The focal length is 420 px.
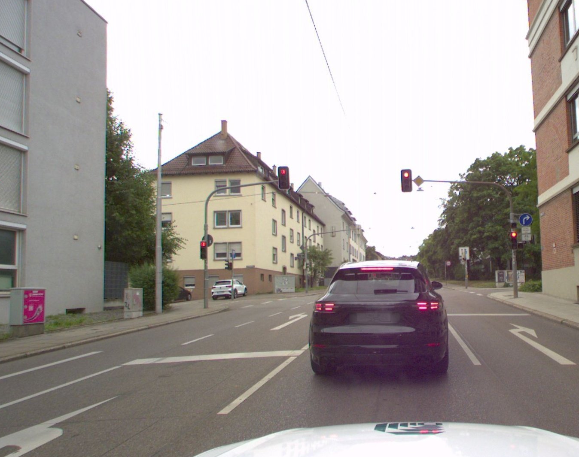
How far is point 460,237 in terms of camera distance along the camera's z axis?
142ft

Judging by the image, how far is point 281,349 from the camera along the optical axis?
8.31 metres

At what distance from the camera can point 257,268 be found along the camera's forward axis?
3992 cm

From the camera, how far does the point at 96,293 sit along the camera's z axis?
2008cm

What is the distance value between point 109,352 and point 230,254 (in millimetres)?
30157

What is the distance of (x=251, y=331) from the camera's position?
11.7 m

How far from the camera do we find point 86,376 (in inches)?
303

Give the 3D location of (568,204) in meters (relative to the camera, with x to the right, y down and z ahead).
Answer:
(10.76, -1.02, 14.13)

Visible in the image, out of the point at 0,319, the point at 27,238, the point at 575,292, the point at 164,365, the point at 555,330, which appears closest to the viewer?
the point at 164,365

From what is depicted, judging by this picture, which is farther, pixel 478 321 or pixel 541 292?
pixel 541 292

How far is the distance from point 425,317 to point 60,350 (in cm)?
960

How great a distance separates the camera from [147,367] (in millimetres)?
8064

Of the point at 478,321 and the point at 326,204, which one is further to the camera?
the point at 326,204

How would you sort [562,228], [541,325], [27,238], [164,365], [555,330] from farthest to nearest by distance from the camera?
[27,238], [562,228], [541,325], [555,330], [164,365]

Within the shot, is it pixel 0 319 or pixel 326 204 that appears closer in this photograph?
pixel 0 319

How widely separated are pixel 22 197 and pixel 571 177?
64.5ft

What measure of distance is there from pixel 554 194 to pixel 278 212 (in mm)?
33595

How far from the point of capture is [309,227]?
199 feet

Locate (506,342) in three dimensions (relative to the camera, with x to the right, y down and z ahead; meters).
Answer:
(4.40, 2.28, 7.59)

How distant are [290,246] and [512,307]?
122 feet

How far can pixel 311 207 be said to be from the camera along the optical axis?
66.3 meters

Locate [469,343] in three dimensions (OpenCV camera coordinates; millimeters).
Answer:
(3533, 2226, 7518)

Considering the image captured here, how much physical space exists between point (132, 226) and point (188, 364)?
15564 millimetres
